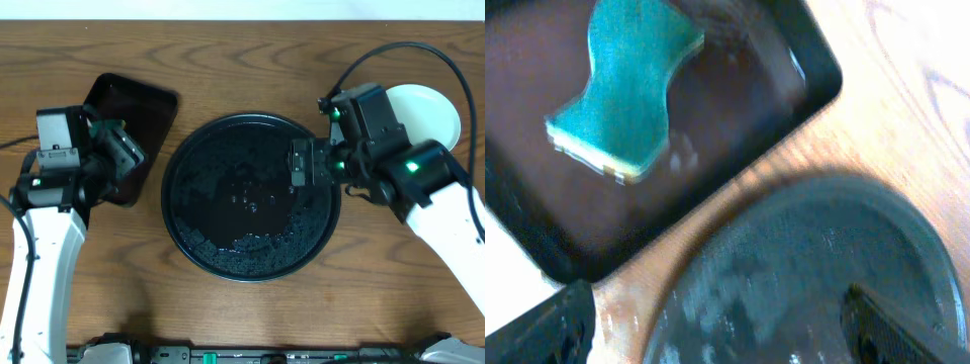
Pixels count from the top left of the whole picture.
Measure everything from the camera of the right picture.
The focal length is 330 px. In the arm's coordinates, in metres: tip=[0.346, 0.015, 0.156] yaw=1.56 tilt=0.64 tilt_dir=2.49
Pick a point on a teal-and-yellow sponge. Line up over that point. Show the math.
Teal-and-yellow sponge: pixel (628, 85)
Spot straight below the gripper: (629, 236)
Gap right in the image ~ -0.007 m
Gap up in the image ~ 0.103 m
Image right, in the arm's axes = (cos(yaw), sin(yaw)) = (cos(1.56), sin(1.56)) = (0.011, 1.000)
Image up, in the arm's axes = (-sin(yaw), cos(yaw)) = (-1.000, 0.011)
Move = gap right * image right + gap up * image up = -0.007 * (0.011, 1.000) + 0.103 * (-1.000, 0.011) = (-0.103, -0.006) m
New position = tip + move = (0.346, 0.015) + (-0.103, -0.006) = (0.243, 0.009) m
Length of the move = sqrt((-0.103)**2 + (-0.006)**2) = 0.103 m
Lined up before the move (within 0.02 m)? 0.103 >= 0.02, so no
